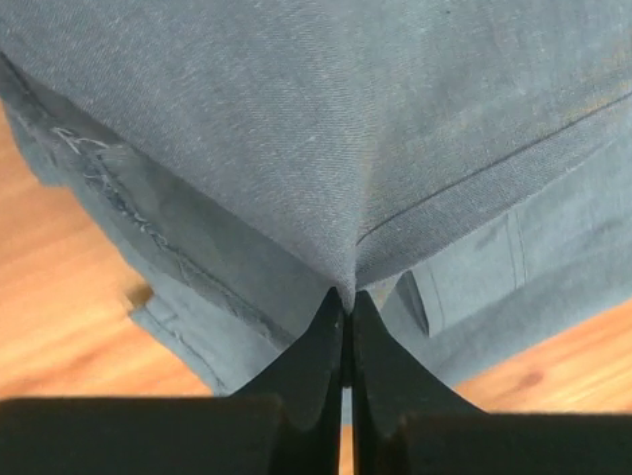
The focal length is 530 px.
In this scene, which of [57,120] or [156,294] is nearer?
[57,120]

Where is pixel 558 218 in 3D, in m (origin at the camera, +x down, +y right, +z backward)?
(-0.008, 0.100, -0.210)

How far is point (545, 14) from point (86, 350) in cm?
20.4

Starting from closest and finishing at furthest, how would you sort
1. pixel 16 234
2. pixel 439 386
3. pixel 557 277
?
pixel 439 386 → pixel 16 234 → pixel 557 277

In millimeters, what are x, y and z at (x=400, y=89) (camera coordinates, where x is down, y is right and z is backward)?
(-48, 27, -167)

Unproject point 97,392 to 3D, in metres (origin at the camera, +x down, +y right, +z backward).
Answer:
(0.062, -0.088, -0.217)

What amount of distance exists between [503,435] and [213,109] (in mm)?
138

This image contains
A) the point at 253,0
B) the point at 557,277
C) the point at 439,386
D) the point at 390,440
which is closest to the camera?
the point at 390,440

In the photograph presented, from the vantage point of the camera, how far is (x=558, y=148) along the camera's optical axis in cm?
18.8

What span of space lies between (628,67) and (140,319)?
201 mm

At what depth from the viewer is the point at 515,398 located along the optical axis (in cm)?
28.3

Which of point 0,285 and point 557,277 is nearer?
point 0,285

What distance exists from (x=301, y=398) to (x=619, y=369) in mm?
285

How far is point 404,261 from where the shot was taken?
18.4 cm

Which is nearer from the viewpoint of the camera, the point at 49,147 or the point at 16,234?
the point at 49,147

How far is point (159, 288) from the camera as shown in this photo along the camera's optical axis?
19.2cm

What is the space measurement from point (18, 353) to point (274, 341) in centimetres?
9.4

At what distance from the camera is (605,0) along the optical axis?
0.546 feet

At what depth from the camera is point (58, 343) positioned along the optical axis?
0.660ft

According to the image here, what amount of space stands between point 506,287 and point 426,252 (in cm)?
5.4

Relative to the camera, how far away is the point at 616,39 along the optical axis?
174 mm

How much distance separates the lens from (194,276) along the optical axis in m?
0.187

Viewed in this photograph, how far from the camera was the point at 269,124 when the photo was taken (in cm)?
15.5
